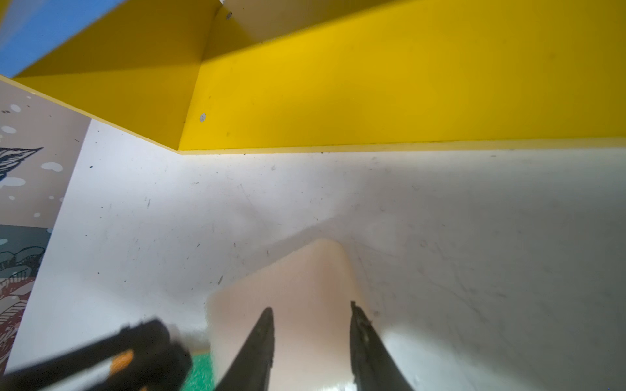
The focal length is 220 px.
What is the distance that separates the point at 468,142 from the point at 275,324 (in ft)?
0.520

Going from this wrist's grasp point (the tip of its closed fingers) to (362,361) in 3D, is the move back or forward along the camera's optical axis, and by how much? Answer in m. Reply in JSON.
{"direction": "back", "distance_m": 0.022}

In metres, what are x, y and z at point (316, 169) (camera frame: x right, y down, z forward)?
(0.004, -0.017, 0.181)

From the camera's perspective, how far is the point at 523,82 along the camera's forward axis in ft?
0.398

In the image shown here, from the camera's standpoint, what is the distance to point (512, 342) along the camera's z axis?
10.9cm

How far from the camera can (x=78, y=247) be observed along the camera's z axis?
0.337 metres

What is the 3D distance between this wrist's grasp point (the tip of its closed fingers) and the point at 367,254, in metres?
0.067

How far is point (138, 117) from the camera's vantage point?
0.719 feet

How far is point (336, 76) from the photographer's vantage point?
0.582ft

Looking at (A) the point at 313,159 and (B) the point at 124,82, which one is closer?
(A) the point at 313,159

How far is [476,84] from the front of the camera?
13.1 cm

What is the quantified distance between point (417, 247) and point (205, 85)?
27.1 cm

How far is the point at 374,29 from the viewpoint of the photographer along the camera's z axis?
17.1 cm

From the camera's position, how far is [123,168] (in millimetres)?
329

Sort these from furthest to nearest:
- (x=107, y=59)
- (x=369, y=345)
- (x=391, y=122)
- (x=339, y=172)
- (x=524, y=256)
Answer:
(x=107, y=59) → (x=339, y=172) → (x=391, y=122) → (x=524, y=256) → (x=369, y=345)

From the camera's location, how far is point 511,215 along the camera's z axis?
0.393 ft

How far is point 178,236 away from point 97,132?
336 mm

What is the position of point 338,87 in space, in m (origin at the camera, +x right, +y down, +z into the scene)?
(0.021, -0.078, 0.174)

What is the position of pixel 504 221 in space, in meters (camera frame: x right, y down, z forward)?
(0.106, 0.015, 0.121)

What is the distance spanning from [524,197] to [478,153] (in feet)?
0.104

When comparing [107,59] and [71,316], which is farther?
[71,316]

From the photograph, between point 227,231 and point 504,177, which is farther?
point 227,231

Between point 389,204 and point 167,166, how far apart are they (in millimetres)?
271

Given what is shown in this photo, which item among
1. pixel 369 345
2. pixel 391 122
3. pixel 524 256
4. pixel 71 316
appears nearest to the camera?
pixel 369 345

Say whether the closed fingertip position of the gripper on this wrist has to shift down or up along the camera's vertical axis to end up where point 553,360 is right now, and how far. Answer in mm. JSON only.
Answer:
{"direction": "down", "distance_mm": 23}

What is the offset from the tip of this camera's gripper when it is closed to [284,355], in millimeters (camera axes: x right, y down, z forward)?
(-16, 43, 39)

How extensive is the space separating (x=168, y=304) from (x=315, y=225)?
0.583 ft
